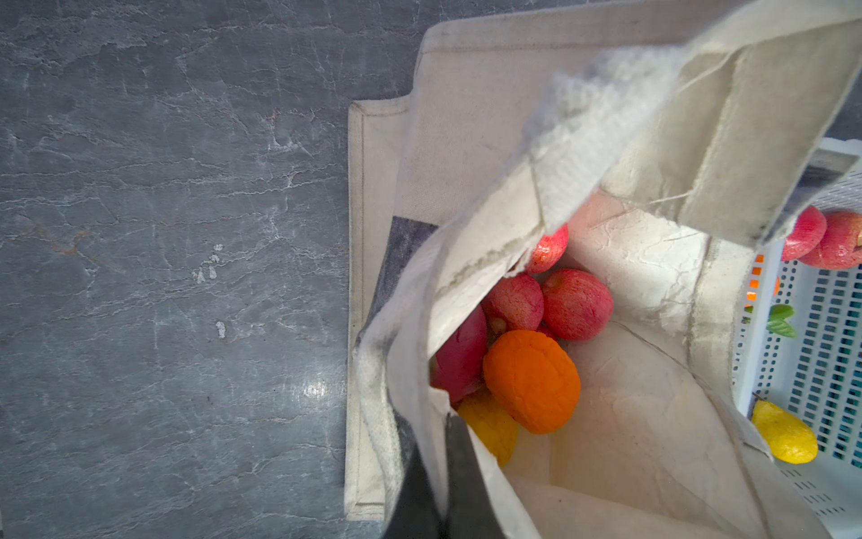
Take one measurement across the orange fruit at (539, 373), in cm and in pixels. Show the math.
Actual size: about 5.8 cm
Edges: (502, 406), (565, 352)
Size in pixels = sqrt((565 - 502)^2 + (406 - 352)^2) = 83 px
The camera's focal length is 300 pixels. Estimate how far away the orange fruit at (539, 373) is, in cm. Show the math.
Distance = focal length * actual size / size in pixels = 300 * 5.8 / 83 = 21.0 cm
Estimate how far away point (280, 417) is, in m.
0.29
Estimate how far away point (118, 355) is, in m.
0.26
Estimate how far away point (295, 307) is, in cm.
28.1
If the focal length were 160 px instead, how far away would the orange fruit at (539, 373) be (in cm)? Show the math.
Distance = focal length * actual size / size in pixels = 160 * 5.8 / 83 = 11.2 cm
